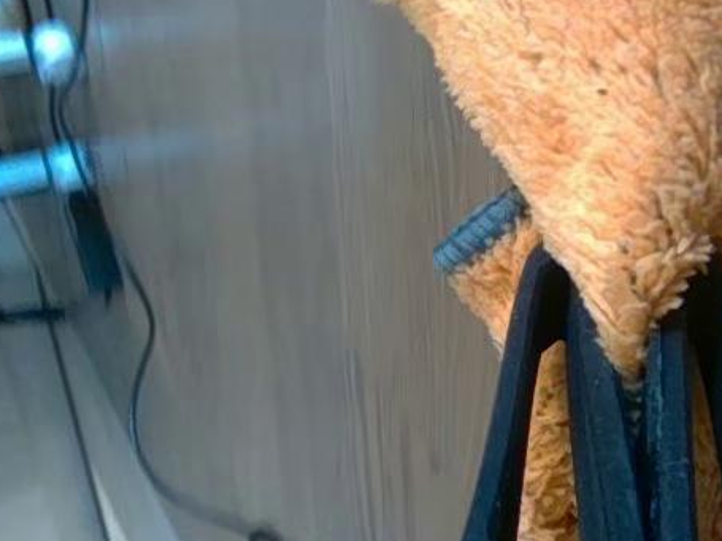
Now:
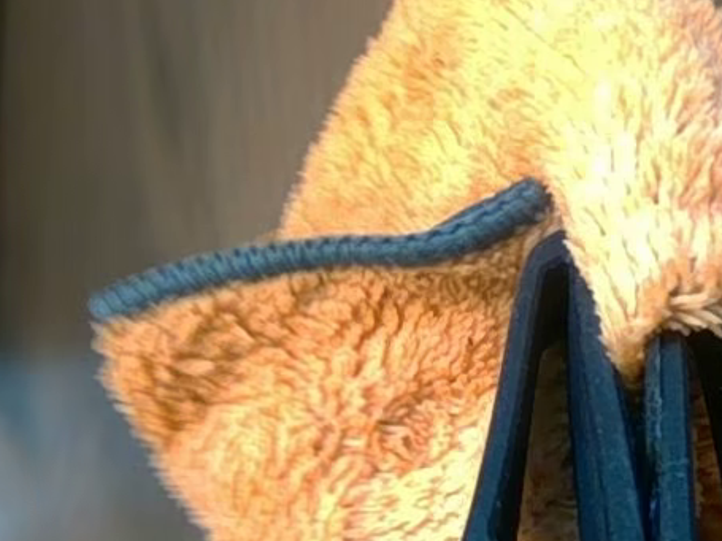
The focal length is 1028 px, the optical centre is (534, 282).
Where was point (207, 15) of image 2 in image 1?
out of view
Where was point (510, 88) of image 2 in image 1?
out of view
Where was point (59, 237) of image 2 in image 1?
out of view
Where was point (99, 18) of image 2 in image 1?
out of view
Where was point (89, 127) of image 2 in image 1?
out of view
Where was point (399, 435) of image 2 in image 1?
out of view
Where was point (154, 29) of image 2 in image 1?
out of view
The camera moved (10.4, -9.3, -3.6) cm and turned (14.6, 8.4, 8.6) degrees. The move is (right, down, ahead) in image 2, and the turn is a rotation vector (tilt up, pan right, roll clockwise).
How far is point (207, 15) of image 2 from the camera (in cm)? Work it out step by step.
Match in image 1: out of view, so can't triangulate
Estimated depth ≈ 24.3 cm
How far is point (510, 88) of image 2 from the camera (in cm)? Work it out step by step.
Match in image 1: out of view, so can't triangulate
Estimated depth ≈ 14.1 cm
